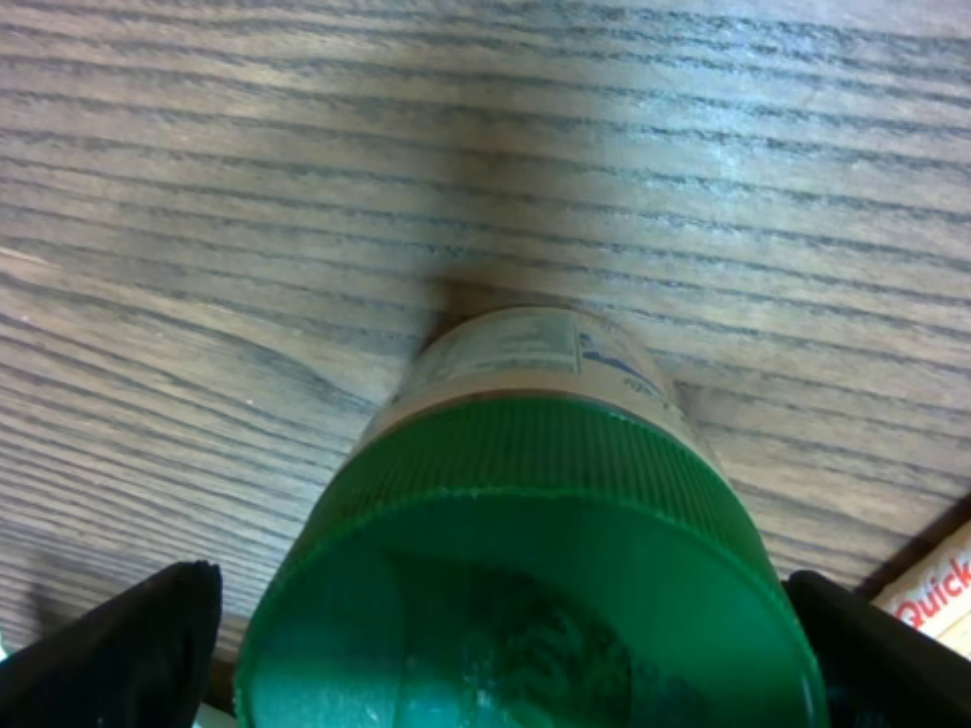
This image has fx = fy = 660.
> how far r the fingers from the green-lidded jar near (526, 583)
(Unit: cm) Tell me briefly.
Measured from the fingertips, the green-lidded jar near (526, 583) is 3.0cm away.
